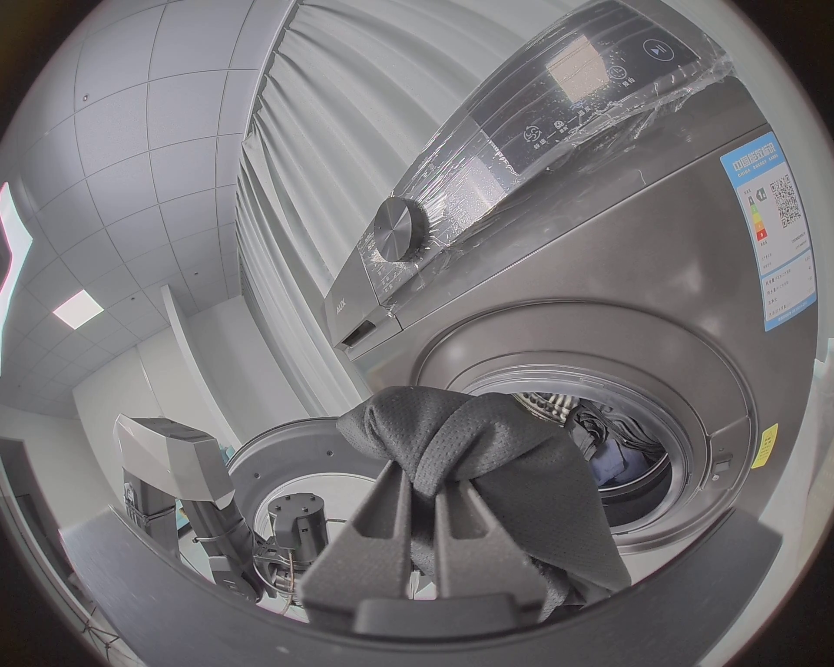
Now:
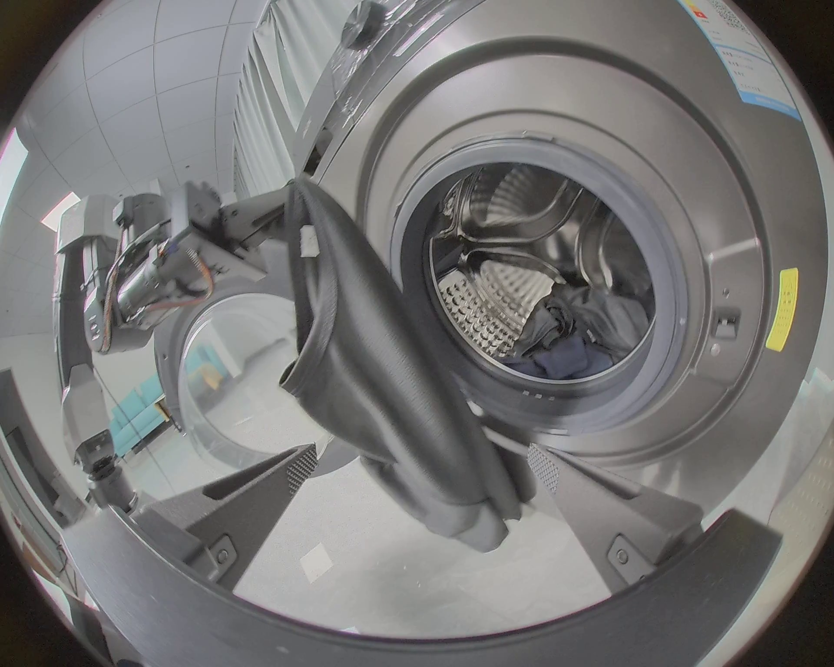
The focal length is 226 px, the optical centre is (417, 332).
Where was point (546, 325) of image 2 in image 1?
[584, 441]
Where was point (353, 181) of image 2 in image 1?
[403, 370]
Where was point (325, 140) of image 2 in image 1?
[369, 327]
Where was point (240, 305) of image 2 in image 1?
[310, 484]
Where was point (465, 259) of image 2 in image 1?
hidden
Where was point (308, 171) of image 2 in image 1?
[345, 342]
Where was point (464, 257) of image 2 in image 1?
hidden
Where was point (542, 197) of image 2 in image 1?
hidden
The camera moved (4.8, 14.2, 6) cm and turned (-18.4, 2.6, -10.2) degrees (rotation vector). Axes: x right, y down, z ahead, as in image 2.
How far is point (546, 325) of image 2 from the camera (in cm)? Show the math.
Match in image 1: (584, 441)
Lens distortion: too large to triangulate
Depth by eye ~ 33.0 cm
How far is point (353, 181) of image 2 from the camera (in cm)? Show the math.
Match in image 1: (403, 370)
Lens distortion: too large to triangulate
Depth by eye ~ 25.2 cm
